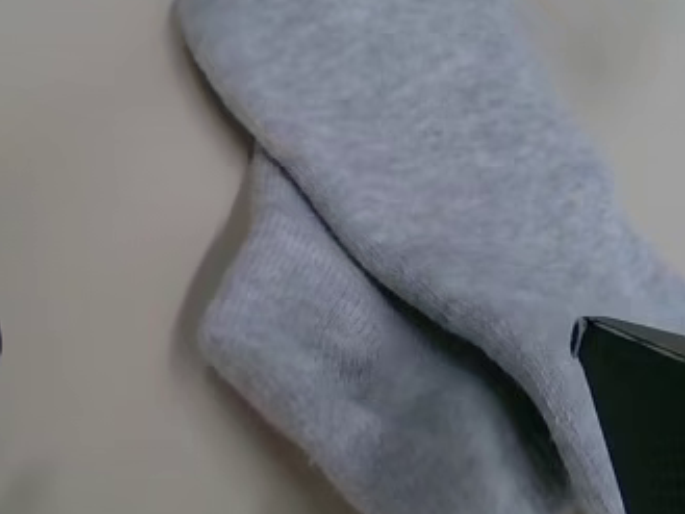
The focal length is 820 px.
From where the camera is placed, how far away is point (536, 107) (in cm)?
19.4

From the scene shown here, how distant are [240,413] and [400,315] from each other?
0.114 ft

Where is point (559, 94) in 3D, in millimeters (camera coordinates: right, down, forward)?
(53, -40, 210)

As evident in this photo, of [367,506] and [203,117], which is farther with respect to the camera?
[203,117]

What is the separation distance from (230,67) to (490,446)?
3.67 inches

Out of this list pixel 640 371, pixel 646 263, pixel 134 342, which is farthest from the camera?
pixel 646 263

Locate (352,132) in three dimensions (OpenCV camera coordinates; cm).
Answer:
(0.2, -2.6, 17.2)

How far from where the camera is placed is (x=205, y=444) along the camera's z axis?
4.92 inches

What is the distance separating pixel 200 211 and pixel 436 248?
45 millimetres

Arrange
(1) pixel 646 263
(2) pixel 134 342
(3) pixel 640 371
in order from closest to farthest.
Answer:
(3) pixel 640 371 → (2) pixel 134 342 → (1) pixel 646 263

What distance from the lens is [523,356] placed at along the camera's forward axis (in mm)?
136

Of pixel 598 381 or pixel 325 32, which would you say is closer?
pixel 598 381

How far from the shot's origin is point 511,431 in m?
0.135

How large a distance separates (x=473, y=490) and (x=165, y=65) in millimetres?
108

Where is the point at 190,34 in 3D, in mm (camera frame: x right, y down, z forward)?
(-34, -49, 178)

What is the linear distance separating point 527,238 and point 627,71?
0.325 ft

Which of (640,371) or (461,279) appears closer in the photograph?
(640,371)

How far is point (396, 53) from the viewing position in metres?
0.189

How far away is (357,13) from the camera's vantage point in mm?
192

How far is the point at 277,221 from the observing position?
0.152 metres

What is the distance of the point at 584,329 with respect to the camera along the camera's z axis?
0.356ft

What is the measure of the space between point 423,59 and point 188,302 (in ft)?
0.284

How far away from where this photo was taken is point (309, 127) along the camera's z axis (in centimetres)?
16.8
